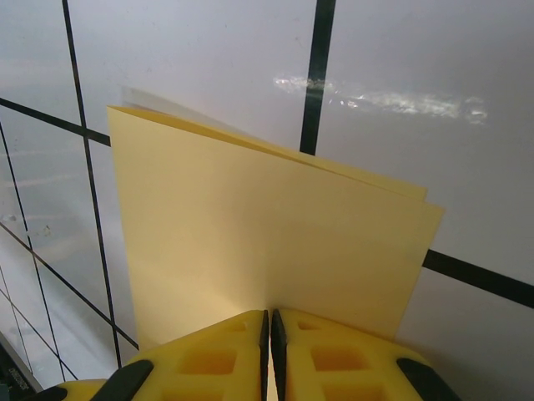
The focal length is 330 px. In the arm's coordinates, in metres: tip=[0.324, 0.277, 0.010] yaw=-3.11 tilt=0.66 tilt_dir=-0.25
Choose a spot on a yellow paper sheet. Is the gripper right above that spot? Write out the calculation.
Yellow paper sheet: pixel (236, 229)
Spot straight below the gripper: (274, 325)
Error right in the image ≈ -0.011 m
Error up in the image ≈ 0.027 m
Image right, in the arm's axes = (cos(yaw), sin(yaw)) = (cos(-3.11), sin(-3.11)) = (-1.000, -0.032)
Image up, in the arm's axes = (-sin(yaw), cos(yaw)) = (0.032, -1.000)
Move = error right · image right + error up · image up = -0.011 · (-1.000, -0.032) + 0.027 · (0.032, -1.000) = (0.012, -0.027) m
Goal = tip + move = (0.324, 0.277) + (0.012, -0.027) = (0.336, 0.250) m
Length of the move = √(0.012² + (-0.027)²) = 0.030 m
Lined up (within 0.02 m)? 0.030 ≥ 0.02, so no
